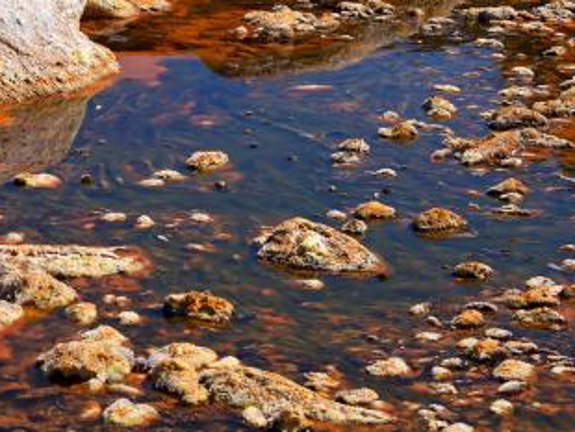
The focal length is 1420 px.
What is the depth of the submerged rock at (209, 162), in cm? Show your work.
Endpoints: (184, 161), (229, 161)
Actual size: about 29.8 cm
Size in the image = 229 - 184 = 45 px
Distance from the camera = focal length * actual size / size in the image = 1420 * 29.8 / 45 = 940.4 cm
